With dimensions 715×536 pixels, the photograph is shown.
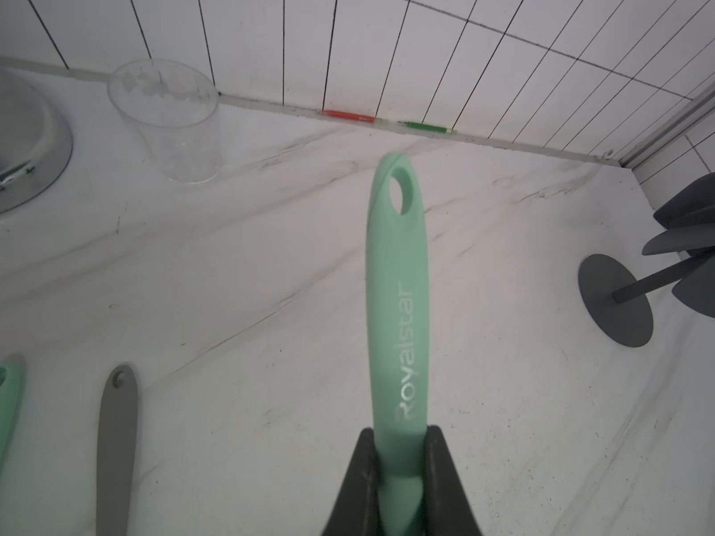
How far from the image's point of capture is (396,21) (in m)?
0.347

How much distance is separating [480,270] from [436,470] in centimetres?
33.5

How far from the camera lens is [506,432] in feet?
0.956

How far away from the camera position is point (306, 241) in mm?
326

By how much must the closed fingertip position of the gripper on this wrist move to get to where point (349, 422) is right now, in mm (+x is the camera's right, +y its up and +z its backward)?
(-19, -76, -172)

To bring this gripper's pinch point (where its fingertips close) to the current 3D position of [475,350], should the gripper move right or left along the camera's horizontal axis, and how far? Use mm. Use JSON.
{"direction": "right", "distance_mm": 119}

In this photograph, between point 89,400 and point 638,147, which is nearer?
point 89,400

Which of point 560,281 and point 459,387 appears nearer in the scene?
point 459,387

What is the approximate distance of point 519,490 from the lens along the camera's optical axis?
27.1cm

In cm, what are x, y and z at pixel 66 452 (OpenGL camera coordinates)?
(-18.6, -11.3, -22.5)

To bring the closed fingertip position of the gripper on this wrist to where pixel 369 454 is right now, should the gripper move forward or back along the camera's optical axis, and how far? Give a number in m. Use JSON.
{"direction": "back", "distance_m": 0.021}

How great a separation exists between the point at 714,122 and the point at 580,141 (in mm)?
215

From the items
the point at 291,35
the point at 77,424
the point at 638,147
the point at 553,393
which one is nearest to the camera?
the point at 77,424

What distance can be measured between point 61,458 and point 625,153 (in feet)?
3.083

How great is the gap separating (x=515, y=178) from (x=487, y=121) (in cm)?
10.9

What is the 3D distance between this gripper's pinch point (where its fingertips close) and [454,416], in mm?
227

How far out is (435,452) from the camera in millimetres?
70

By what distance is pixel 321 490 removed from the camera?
9.53 inches

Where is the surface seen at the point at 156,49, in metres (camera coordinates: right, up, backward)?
(-0.208, 0.216, -0.354)

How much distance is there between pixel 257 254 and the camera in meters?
0.308

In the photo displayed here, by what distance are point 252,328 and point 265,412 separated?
0.221ft

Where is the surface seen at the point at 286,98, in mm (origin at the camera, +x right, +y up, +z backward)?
(-90, 211, -416)

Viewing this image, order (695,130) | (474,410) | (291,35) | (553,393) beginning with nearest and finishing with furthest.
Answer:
(474,410)
(553,393)
(291,35)
(695,130)

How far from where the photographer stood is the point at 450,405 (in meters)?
0.290

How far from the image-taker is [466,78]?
1.375 feet

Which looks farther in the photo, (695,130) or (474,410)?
(695,130)

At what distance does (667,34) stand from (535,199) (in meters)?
0.287
